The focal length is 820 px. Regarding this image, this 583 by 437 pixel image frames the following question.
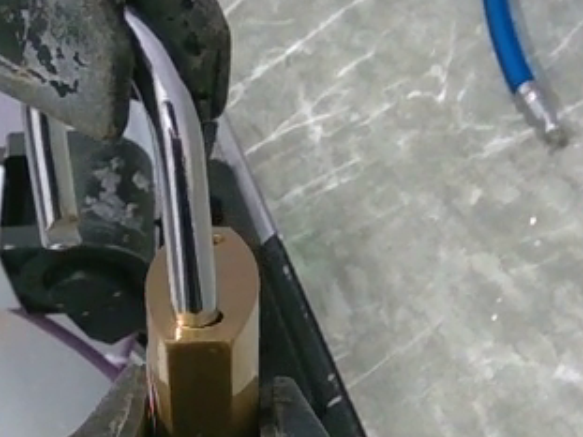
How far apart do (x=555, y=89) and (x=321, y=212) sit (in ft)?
0.453

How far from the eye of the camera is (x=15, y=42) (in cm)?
10.6

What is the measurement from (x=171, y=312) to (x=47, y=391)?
0.509 m

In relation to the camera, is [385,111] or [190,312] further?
[385,111]

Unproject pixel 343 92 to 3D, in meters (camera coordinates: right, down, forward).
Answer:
(0.030, -0.071, 0.477)

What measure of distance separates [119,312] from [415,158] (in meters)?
0.166

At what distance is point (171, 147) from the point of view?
10.3cm

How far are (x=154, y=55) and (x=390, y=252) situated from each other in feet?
1.042

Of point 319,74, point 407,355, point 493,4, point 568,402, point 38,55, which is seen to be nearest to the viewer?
point 38,55

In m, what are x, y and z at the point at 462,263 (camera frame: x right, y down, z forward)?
(0.077, 0.021, 0.374)

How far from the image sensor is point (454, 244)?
382mm

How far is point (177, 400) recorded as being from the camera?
108 mm

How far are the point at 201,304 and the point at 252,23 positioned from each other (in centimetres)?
48.5

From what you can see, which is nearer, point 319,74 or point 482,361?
point 482,361

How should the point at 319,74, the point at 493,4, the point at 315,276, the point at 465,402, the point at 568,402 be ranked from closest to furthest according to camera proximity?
the point at 568,402 < the point at 465,402 < the point at 493,4 < the point at 315,276 < the point at 319,74

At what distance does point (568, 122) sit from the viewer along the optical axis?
14.31 inches

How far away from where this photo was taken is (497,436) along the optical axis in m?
0.330

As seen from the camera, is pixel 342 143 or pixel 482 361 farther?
pixel 342 143

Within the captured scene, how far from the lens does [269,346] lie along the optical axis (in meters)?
0.427

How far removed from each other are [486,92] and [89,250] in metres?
0.203

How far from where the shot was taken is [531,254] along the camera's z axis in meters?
0.351

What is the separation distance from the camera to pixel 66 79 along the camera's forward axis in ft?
0.330

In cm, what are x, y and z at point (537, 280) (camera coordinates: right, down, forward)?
(10.2, 2.6, 34.4)
